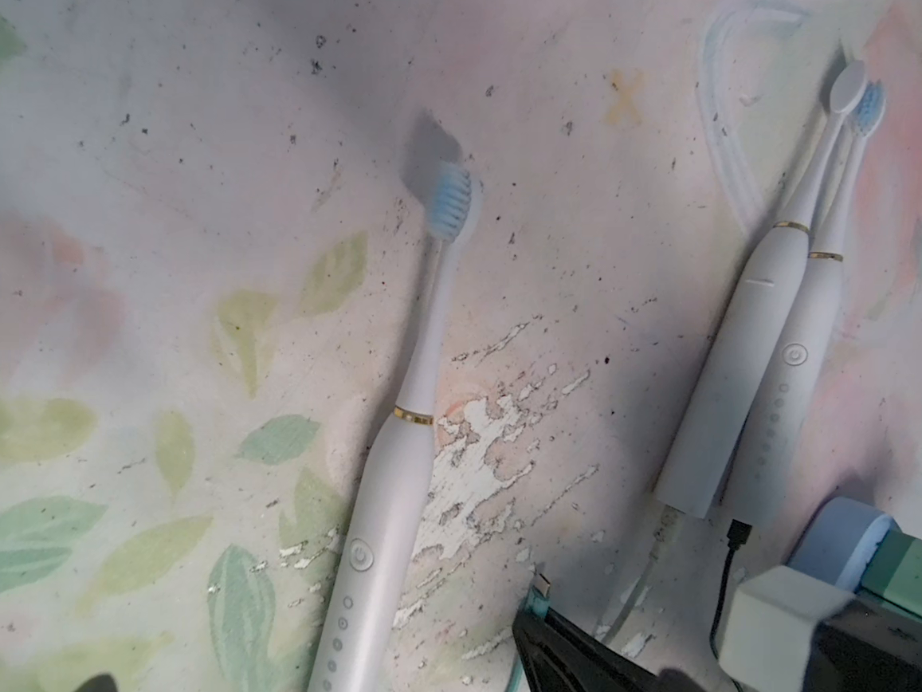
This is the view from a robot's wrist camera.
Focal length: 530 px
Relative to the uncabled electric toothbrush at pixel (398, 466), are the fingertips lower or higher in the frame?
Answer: lower
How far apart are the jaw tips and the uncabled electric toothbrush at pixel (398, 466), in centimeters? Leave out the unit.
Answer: 8.7
